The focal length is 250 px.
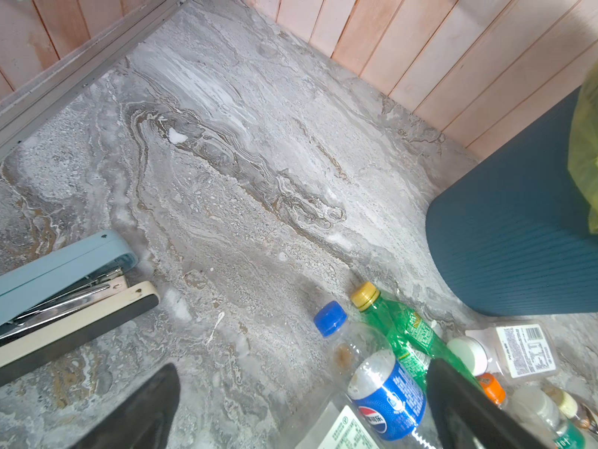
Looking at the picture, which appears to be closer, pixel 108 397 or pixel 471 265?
pixel 108 397

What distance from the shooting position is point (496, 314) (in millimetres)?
344

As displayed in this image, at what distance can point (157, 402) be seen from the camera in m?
0.08

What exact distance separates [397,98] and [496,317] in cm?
41.6

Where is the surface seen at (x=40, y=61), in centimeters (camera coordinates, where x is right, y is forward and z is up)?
(-31.1, 31.4, 18.4)

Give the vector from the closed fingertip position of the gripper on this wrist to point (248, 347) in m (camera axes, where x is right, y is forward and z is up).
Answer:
(-0.049, 0.145, -0.056)

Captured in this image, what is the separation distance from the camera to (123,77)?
30.4 cm

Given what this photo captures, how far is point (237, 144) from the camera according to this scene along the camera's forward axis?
1.062 ft

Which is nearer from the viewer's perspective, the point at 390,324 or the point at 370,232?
the point at 390,324

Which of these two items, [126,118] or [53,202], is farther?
[126,118]

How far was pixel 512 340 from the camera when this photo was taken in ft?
1.00

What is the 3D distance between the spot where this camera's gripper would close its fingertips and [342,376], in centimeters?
17.2

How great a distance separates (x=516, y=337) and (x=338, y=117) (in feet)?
1.24

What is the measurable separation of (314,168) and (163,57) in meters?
0.24

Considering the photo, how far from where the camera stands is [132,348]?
0.683 ft

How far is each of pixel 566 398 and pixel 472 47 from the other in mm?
507

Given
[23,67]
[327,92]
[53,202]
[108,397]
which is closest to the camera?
[108,397]

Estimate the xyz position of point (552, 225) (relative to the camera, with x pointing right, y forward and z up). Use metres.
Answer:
(0.242, 0.235, -0.001)

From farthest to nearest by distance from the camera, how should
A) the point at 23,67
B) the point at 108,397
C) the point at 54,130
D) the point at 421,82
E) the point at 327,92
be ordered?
the point at 421,82
the point at 327,92
the point at 23,67
the point at 54,130
the point at 108,397

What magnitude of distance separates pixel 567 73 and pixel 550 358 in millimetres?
428

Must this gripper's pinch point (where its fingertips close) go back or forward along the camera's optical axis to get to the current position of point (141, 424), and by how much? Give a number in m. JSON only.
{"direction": "back", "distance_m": 0.022}

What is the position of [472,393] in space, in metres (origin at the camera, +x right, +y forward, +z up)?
(0.051, 0.071, -0.046)

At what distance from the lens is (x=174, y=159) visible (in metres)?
0.29

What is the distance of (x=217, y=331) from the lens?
0.23 m

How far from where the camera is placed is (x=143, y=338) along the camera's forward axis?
21.3 cm

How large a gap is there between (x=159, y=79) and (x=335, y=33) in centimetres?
32.6

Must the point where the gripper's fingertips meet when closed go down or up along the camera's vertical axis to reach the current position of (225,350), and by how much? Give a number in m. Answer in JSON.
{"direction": "down", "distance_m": 0.055}
